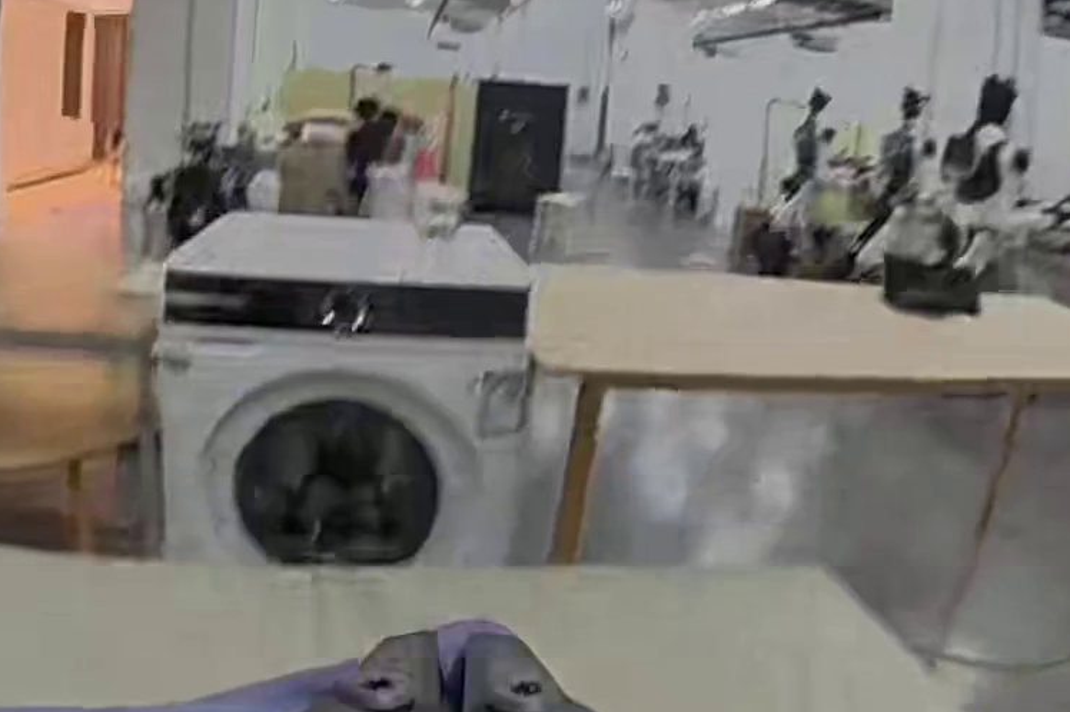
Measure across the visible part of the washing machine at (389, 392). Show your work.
Real size ≈ 58.8 cm
Opposite edges: (156, 384), (527, 397)
Size in pixels = √((527 − 156)² + (397 − 384)²) = 371 px
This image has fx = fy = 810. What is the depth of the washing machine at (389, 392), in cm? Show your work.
Distance = focal length × real size ÷ size in pixels = 810 × 58.8 ÷ 371 = 128.4 cm
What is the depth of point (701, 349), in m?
1.342
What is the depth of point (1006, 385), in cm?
128.9
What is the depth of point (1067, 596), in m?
1.776
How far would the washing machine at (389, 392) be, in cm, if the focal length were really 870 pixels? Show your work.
Distance = focal length × real size ÷ size in pixels = 870 × 58.8 ÷ 371 = 137.9 cm
